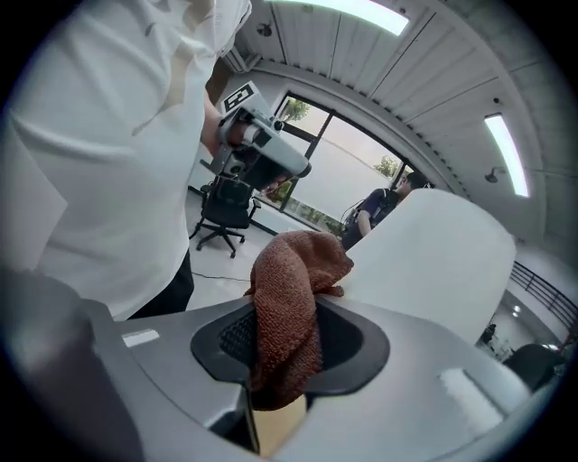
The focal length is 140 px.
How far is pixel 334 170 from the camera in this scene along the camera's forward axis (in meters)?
2.372

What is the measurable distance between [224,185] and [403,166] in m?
3.148

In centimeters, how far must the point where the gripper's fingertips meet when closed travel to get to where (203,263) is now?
146.4

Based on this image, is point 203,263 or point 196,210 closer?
point 203,263

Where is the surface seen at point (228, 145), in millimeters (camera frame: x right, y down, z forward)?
(-90, -119, 169)

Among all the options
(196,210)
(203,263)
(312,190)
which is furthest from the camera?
(312,190)

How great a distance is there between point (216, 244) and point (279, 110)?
257.9cm

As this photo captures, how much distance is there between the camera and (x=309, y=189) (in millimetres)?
2525

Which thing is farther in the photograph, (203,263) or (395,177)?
(395,177)

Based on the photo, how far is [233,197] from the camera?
166.5cm

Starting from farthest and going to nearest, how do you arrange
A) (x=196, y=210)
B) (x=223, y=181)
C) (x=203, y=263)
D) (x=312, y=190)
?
(x=312, y=190) > (x=196, y=210) > (x=223, y=181) > (x=203, y=263)

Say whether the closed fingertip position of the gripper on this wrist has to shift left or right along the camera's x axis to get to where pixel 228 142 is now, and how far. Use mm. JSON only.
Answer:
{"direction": "left", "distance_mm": 84}

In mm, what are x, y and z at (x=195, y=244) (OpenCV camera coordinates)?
(-1097, 193, 1380)

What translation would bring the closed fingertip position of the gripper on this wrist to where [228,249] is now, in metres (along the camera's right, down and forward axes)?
(-0.772, 0.214, 1.513)

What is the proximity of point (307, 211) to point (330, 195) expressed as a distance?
0.554 m

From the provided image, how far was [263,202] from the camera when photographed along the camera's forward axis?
2683 mm

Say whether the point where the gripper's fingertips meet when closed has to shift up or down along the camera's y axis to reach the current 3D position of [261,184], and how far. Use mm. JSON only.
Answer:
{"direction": "up", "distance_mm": 120}

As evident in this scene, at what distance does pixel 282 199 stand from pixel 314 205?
64.5 centimetres

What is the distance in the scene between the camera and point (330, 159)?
2.310 metres

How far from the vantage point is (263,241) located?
221.1 cm

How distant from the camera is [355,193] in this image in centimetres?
245.3

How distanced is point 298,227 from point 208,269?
1650 mm

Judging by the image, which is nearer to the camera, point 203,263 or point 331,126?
point 203,263

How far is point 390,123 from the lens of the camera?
1.616m

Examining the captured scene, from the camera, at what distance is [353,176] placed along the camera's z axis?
2.364 meters

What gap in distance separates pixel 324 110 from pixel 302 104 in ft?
1.390

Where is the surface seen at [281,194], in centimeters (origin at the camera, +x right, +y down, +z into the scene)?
(-18.7, -66.0, 260.7)
